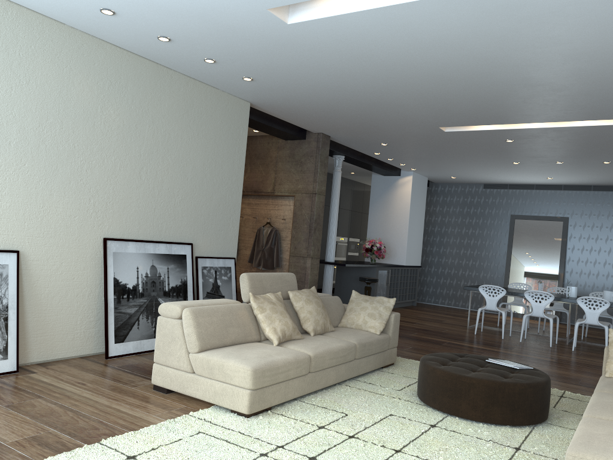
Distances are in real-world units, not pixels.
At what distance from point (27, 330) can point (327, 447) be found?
9.46 ft

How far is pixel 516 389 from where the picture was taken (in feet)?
13.0

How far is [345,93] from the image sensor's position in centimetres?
608

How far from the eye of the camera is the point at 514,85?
5.29 meters

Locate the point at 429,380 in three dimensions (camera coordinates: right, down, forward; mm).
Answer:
(996, 1214, 4296)

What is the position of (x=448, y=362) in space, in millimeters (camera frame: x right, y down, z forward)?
(1210, 1124, 4520)

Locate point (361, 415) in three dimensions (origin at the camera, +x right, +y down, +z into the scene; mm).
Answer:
(412, 1377, 3945)

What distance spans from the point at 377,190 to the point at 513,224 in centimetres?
321

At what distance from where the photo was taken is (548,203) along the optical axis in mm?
11765

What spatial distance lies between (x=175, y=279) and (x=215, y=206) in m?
1.07

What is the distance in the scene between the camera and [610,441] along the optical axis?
2.72m

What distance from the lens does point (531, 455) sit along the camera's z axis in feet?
11.3

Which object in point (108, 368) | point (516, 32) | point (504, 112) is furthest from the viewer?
point (504, 112)

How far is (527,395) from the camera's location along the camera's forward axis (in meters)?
3.99

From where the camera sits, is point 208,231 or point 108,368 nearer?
point 108,368

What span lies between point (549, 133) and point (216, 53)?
4596 millimetres

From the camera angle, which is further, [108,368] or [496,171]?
[496,171]

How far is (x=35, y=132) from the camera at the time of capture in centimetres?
452

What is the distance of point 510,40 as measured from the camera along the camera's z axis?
13.8 feet

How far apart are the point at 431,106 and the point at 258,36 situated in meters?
2.57

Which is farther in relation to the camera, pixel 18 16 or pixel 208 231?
pixel 208 231

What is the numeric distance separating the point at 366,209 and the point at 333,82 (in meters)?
9.29

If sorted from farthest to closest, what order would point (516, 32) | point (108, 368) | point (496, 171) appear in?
point (496, 171), point (108, 368), point (516, 32)
